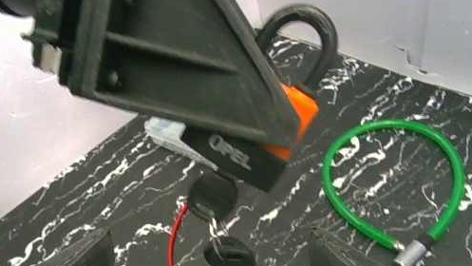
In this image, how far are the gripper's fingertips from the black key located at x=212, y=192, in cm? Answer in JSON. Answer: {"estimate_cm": 4.1}
